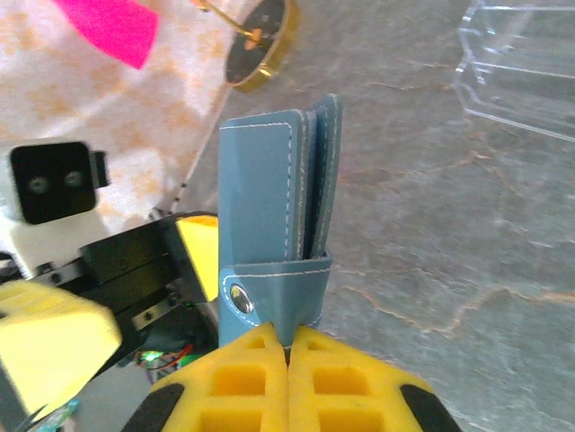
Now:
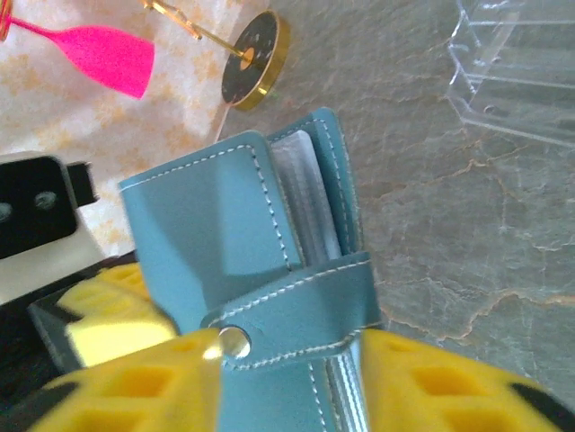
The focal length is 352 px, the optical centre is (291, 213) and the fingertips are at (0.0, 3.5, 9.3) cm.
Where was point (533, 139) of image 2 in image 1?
[538, 132]
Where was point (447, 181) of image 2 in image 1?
[446, 172]
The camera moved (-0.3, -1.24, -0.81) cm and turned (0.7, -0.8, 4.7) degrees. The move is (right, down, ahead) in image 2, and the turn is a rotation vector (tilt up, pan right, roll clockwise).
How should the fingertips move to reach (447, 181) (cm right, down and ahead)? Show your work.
Same point in image 1: (446, 172)
Lens distortion: small
Without the rotation = (446, 172) rotated by (-0.7, 0.8, -4.7) degrees = (448, 163)
Parallax in y = 163 - 181 = -18 px
Pixels from centre = 163 - 213 = -50 px
Depth = (focal length * move down - pixels from centre * move ahead) / parallax = (352 * (-1.24) - (-50) * (-0.81)) / (-18) = (-436.48 - 40.5) / (-18) = -476.98 / (-18) = 26.5 cm
Right of the camera = (x - centre x) * depth / focal length = (447 - 291) * 26.5 / 352 = 11.7 cm
Down from the camera = (y - centre y) * depth / focal length = (181 - 213) * 26.5 / 352 = -2.4 cm
Offset = (right, down, depth) - fingertips = (11.7, -2.4, 26.5) - (0.0, 3.5, 9.3) = (11.7, -5.9, 17.2) cm
Between the fingers? no
